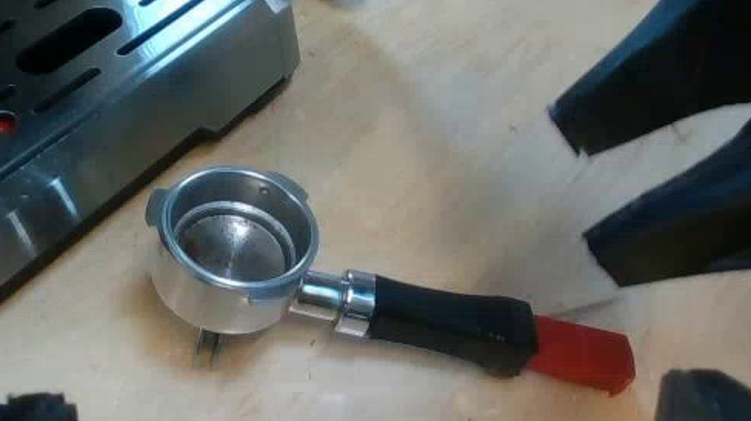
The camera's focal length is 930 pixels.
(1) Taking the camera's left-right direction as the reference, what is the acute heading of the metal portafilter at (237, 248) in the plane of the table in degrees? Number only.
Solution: 2
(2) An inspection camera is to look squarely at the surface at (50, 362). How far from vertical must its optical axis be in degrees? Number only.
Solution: 0
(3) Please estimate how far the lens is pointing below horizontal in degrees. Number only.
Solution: 47
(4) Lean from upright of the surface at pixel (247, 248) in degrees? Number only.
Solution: 83
